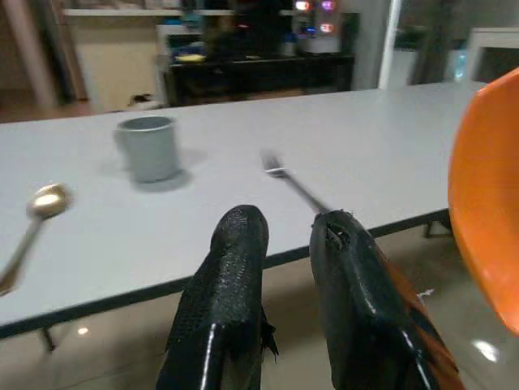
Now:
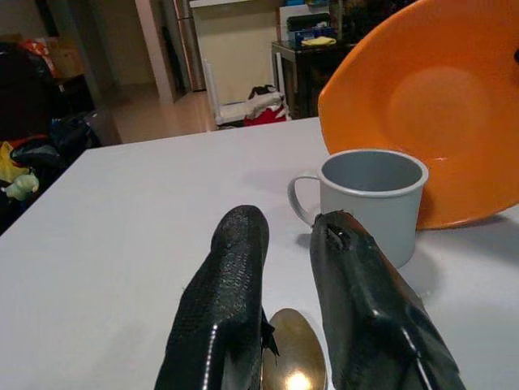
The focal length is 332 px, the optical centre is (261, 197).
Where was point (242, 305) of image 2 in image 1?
on the gripper
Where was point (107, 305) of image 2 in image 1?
out of view
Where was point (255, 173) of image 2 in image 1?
[94, 141]
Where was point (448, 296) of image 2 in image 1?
[187, 188]
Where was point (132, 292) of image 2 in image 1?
out of view
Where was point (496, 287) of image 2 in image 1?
[215, 183]
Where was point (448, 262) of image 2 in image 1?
[197, 175]
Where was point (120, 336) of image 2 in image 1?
out of view
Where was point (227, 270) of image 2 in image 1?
on the gripper
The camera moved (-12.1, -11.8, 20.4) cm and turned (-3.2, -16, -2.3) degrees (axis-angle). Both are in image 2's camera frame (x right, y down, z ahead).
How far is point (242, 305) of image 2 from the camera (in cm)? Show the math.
In image 1: it moves with the camera, so can't triangulate
Estimated depth ≈ 6.2 cm
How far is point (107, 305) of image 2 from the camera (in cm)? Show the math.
In image 1: out of view, so can't triangulate
Estimated depth ≈ 29.3 cm
